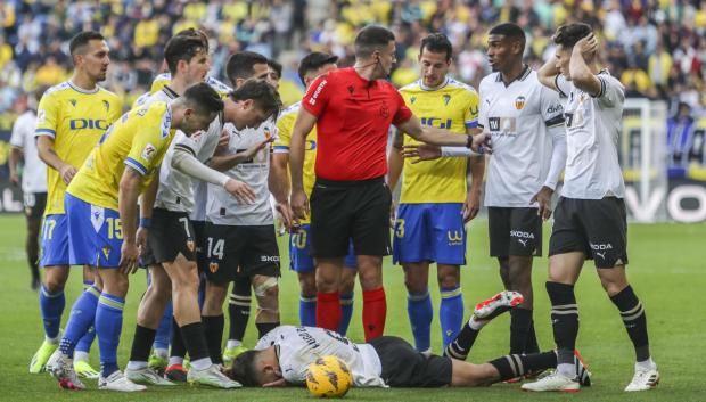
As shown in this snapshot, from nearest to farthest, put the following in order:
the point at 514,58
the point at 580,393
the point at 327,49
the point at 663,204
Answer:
1. the point at 580,393
2. the point at 514,58
3. the point at 663,204
4. the point at 327,49

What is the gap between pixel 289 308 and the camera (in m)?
29.3

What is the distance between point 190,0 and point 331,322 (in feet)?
180

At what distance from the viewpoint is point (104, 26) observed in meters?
73.8

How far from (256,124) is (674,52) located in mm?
44473

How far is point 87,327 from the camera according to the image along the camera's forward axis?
749 inches

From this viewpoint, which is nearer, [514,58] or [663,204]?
[514,58]

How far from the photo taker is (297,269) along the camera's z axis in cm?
2231

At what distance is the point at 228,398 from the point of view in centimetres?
1703

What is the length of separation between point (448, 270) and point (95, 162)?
4.01 m

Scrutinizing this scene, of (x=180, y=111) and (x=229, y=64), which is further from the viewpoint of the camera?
(x=229, y=64)

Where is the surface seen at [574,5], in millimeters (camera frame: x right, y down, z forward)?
(5644, -4991, 66687)

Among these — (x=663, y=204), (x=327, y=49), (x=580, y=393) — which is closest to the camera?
(x=580, y=393)

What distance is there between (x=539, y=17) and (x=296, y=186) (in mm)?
46970

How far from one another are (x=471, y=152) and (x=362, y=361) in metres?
3.67

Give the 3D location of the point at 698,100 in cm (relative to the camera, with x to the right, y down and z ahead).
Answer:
(781, -227, 5916)

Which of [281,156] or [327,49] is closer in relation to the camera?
[281,156]

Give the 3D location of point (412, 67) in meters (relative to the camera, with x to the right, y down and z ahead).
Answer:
(1.48, -3.30, 64.75)

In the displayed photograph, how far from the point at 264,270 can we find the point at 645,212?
3296 cm

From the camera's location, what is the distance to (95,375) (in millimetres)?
19797

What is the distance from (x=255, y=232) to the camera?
2073 centimetres

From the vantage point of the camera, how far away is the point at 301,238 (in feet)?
72.6

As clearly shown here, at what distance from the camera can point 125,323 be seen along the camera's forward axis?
26.8 metres
